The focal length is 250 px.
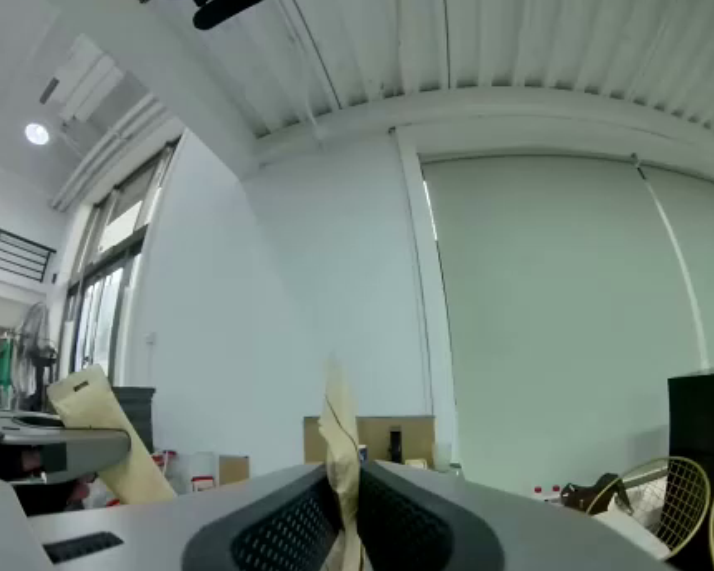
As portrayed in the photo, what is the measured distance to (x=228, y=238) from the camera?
5.207 ft

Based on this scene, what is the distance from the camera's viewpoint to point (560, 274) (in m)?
1.104

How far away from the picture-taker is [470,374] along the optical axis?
40.96 inches

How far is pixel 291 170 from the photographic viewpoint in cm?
166.2

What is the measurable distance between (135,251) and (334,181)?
2.575m

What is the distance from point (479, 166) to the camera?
4.896 feet

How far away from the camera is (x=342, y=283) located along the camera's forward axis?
4.124ft

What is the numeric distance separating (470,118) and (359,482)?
1918 millimetres

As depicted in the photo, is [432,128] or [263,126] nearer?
[432,128]

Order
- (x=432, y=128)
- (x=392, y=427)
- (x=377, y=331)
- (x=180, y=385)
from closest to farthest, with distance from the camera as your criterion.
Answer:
(x=392, y=427)
(x=377, y=331)
(x=180, y=385)
(x=432, y=128)

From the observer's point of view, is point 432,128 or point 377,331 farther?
point 432,128

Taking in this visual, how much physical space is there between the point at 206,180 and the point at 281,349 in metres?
1.707

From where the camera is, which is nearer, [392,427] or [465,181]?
[392,427]

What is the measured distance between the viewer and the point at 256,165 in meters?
1.705

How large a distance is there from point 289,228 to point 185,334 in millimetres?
949

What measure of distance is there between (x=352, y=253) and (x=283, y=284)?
410 mm

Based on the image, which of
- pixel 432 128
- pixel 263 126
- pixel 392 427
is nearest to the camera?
pixel 392 427

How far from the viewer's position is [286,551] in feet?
0.159

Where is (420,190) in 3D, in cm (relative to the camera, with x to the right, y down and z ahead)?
(33.9, -52.1, 132.5)

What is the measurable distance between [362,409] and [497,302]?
0.823m

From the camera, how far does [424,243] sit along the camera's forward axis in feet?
3.931

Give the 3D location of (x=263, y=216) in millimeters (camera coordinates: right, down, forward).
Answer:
(-594, -452, 1565)

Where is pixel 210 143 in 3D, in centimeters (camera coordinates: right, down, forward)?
(-94.8, -96.4, 145.9)
